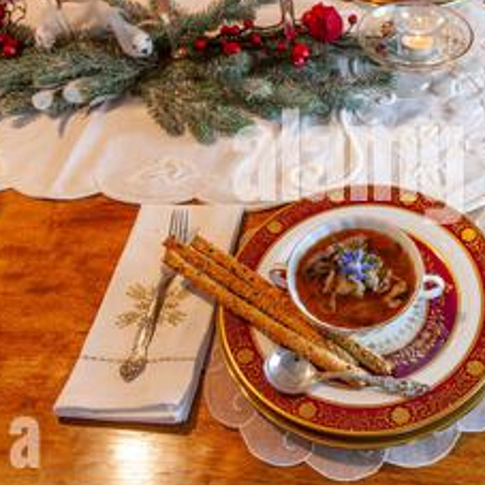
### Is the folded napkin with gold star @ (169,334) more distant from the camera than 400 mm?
yes

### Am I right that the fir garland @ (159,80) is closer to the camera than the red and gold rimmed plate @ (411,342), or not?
no

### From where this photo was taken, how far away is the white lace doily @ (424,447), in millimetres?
Around 708 mm.

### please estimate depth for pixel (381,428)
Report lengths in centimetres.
About 68.4 cm.

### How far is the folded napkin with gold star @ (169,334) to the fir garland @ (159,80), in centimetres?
It's about 39.9 cm.

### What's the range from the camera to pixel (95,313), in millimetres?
The depth is 825 mm.

